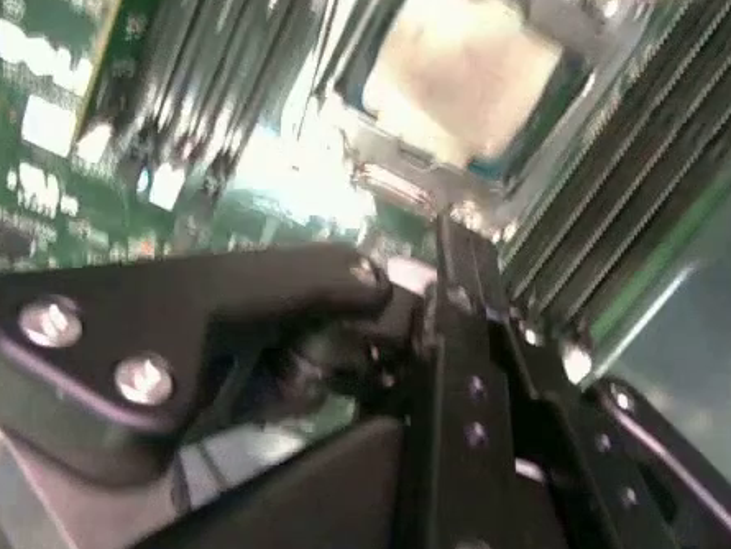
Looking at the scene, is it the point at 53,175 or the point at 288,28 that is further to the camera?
the point at 53,175

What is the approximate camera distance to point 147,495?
2.87 inches

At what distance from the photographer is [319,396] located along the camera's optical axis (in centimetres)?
11.2

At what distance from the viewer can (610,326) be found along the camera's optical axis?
216 millimetres

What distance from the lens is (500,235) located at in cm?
20.1

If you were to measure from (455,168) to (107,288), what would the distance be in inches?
4.82

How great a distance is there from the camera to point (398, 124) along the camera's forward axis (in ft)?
0.590

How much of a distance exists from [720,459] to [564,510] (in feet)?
0.316

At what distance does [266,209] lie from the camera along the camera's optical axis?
20.2cm

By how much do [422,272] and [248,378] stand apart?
47 mm

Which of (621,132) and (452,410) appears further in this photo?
(621,132)

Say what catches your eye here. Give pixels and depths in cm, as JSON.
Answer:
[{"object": "cpu", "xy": [475, 63], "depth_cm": 17.1}]

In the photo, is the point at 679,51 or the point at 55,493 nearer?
the point at 55,493

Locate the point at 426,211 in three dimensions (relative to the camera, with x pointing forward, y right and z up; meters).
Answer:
(0.195, 0.018, 0.019)

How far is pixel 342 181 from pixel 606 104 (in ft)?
0.260

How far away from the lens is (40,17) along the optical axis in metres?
0.177

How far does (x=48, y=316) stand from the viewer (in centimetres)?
7.4

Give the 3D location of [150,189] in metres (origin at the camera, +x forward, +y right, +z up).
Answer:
(0.181, -0.058, 0.023)
